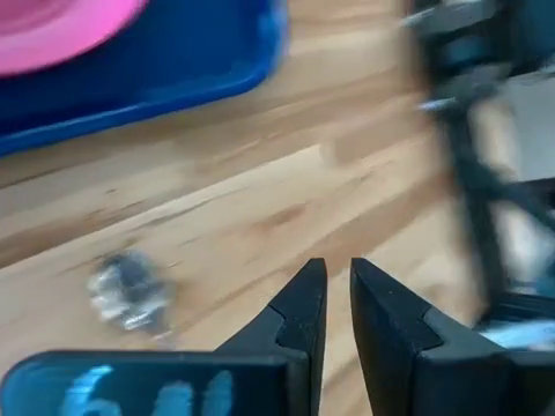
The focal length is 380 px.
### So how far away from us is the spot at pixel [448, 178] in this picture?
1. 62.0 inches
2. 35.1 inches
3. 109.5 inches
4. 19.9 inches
4

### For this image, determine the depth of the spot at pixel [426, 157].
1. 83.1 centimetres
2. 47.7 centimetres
2

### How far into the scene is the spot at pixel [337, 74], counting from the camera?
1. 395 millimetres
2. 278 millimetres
1

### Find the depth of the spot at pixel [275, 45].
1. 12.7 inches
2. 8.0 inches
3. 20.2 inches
1

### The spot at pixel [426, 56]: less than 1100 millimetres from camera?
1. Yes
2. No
1

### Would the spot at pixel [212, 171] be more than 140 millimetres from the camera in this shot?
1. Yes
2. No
1

